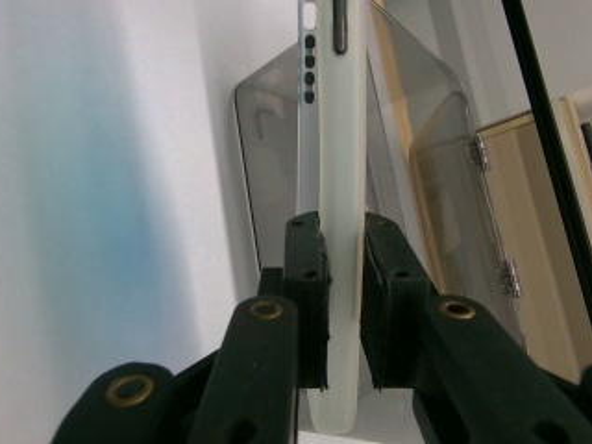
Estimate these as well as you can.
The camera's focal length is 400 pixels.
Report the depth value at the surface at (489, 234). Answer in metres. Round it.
0.31 m
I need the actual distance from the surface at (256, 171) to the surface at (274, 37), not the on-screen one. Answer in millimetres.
131 mm
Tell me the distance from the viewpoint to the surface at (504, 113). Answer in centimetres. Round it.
128 cm
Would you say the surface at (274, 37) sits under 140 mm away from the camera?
no
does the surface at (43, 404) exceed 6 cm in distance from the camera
yes
